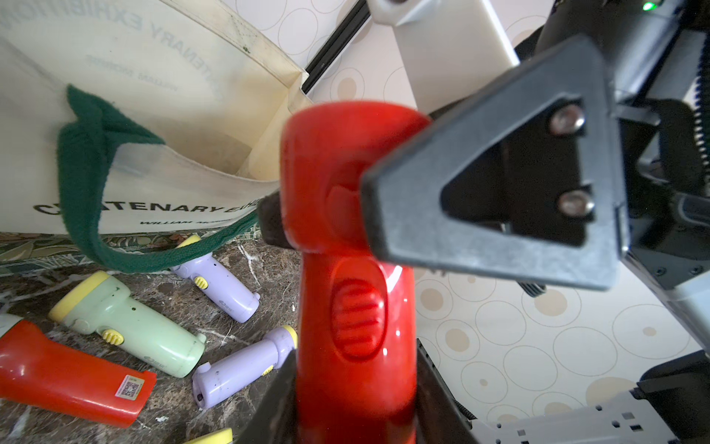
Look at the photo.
depth at the flashlight seen at (353, 327) ... 0.057 m
point (125, 144) z-depth ... 0.117 m
point-to-point distance the flashlight seen at (353, 327)–point (131, 325) ... 0.270 m
